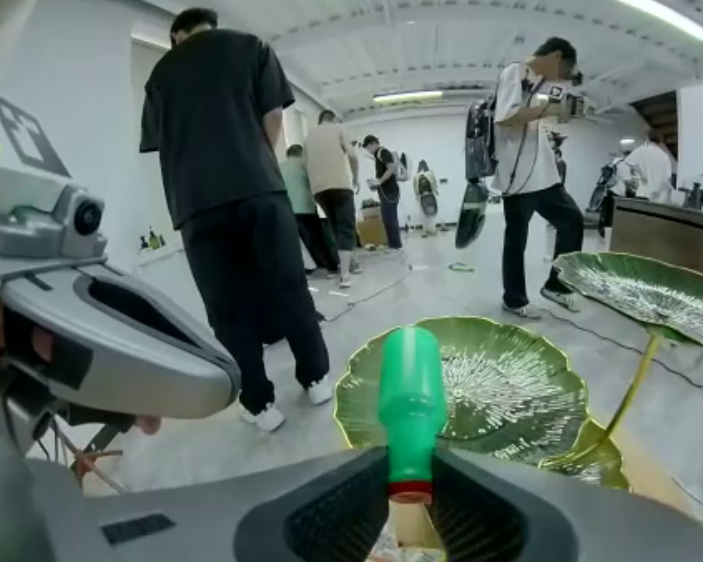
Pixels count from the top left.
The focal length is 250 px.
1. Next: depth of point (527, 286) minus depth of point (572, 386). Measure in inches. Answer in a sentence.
Point (527, 286) is 61.6 inches farther back.
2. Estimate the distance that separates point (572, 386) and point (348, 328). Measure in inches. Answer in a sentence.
It's about 63.2 inches.
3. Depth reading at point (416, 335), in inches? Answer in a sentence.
It's roughly 4.9 inches from the lens.
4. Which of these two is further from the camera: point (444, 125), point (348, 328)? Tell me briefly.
Probably point (444, 125).
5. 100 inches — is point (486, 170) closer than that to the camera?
Yes.
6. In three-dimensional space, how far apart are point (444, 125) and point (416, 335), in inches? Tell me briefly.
Around 209.4 inches.
